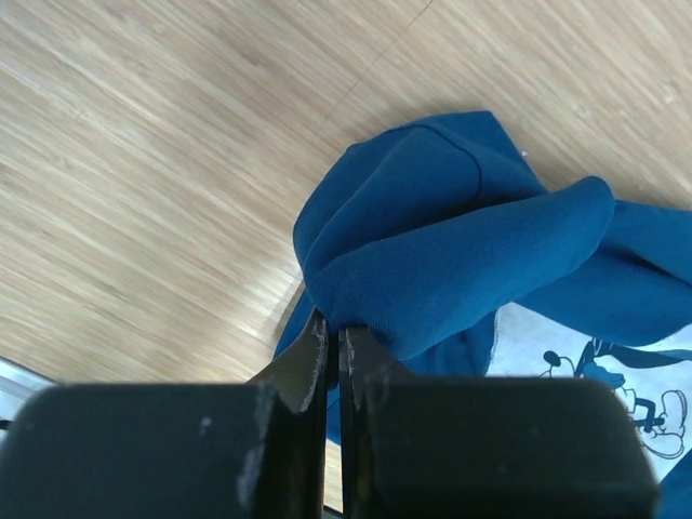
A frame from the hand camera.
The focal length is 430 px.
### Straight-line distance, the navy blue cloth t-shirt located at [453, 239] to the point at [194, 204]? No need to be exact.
16 cm

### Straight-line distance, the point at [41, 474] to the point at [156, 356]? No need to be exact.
28 cm

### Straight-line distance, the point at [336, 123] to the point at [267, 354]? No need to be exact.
16 cm

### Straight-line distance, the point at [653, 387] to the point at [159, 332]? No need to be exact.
35 cm

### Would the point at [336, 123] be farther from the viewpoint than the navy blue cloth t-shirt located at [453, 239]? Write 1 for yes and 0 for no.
1

